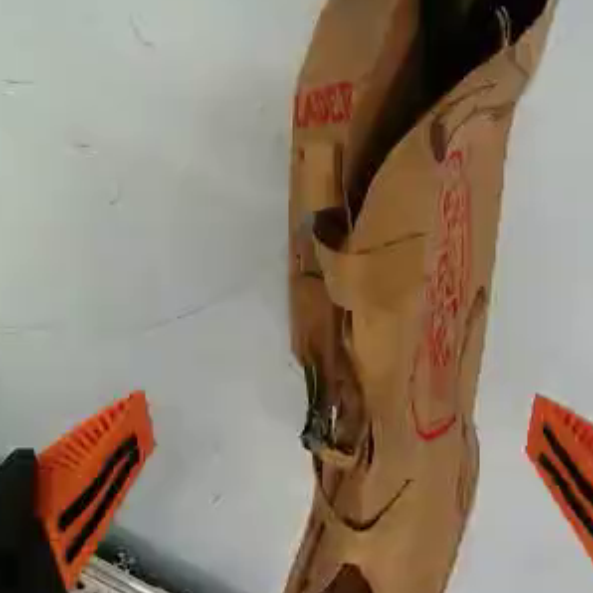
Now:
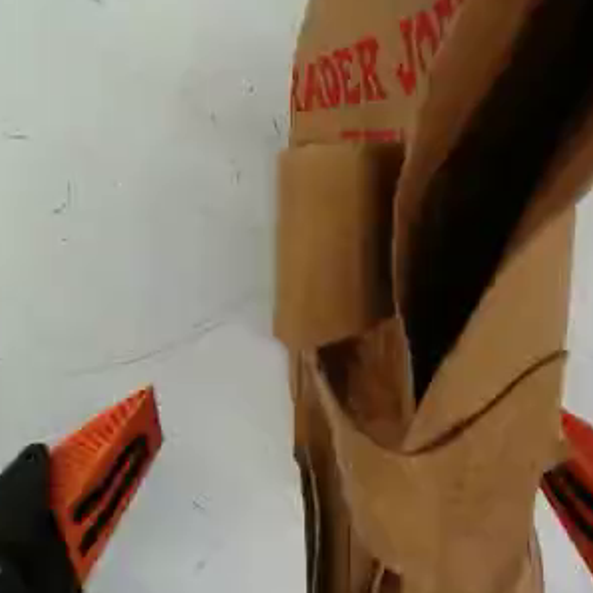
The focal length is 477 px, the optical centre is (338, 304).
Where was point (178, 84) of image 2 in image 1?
[206, 106]
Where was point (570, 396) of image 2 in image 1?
[512, 351]
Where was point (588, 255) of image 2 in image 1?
[521, 237]
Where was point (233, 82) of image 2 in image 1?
[248, 105]
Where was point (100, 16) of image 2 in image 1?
[148, 56]
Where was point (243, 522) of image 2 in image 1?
[252, 459]
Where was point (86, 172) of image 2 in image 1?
[134, 172]
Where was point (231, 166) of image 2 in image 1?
[246, 168]
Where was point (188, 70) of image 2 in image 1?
[213, 96]
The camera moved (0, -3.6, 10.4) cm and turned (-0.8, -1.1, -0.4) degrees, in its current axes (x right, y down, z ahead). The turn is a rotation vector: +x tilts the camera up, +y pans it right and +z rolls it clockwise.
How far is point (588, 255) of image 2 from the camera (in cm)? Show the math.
Match in image 1: (521, 237)
Lens distortion: small
Without the rotation = (521, 237) rotated by (0.8, 1.1, 0.4) degrees = (532, 231)
Parallax in x = 532 - 588 = -56 px
Pixels from centre = 532 - 338 = 194 px
Depth = (focal length * move right - pixels from centre * move ahead) / parallax = (477 * 0 - 194 * 10.4) / (-56) = (0 - 2017.6) / (-56) = -2017.6 / (-56) = 36.0 cm
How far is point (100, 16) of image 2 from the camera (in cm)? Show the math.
Match in image 1: (148, 56)
Lens distortion: small
Without the rotation = (148, 56) rotated by (0.8, 1.1, 0.4) degrees = (159, 48)
Parallax in x = 159 - 100 = 59 px
Pixels from centre = 159 - 338 = -179 px
Depth = (focal length * move right - pixels from centre * move ahead) / parallax = (477 * 0 - (-179) * 10.4) / 59 = (0 - (-1861.6)) / 59 = 1861.6 / 59 = 31.6 cm
